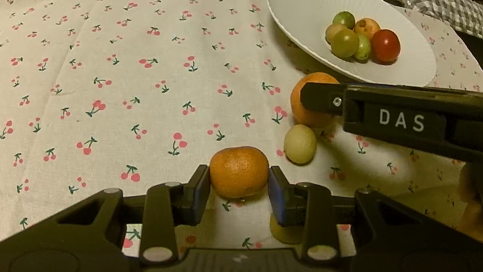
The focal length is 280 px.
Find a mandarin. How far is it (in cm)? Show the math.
Location: (239, 172)
Endpoints: (237, 147), (242, 199)
Apparent size = sqrt((242 - 237)^2 + (199 - 147)^2) = 52 px
Actual size ≈ 2.9 cm
Depth = focal length * actual size / apparent size = 280 * 2.9 / 52 = 15.6 cm
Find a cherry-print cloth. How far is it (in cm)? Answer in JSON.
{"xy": [100, 87], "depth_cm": 21.7}
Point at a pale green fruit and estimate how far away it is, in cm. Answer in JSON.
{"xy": [299, 144], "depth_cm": 18.6}
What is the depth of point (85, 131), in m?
0.188
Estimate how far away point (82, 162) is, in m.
0.172
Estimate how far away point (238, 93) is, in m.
0.231
